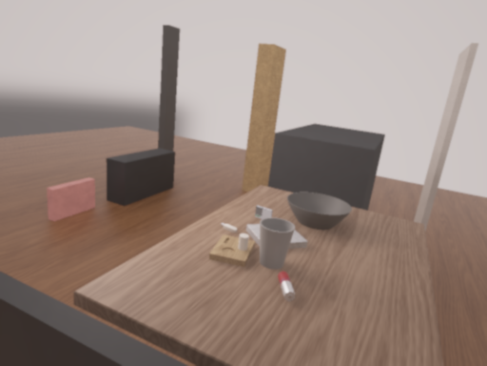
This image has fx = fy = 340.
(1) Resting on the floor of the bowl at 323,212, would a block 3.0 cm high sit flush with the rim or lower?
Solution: yes
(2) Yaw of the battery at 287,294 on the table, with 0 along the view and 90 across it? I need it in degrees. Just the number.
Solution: 6
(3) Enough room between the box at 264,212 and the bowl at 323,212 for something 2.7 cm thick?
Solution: yes
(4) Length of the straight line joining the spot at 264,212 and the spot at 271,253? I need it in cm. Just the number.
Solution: 28.0
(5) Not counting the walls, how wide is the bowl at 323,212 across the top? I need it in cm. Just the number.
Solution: 18.6
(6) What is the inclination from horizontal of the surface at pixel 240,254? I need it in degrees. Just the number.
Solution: 3
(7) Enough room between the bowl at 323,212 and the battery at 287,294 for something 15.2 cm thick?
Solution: yes
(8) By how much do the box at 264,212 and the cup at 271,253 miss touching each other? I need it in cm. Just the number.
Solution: 20.6
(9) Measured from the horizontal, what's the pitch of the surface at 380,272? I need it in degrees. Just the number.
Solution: 0
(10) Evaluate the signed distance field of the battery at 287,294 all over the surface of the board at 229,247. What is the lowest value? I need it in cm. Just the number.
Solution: 7.7
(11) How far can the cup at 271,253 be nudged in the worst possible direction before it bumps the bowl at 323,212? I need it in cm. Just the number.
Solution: 18.2
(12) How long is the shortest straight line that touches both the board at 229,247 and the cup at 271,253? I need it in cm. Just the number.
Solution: 2.4
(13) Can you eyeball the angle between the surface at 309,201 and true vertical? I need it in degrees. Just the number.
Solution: 33
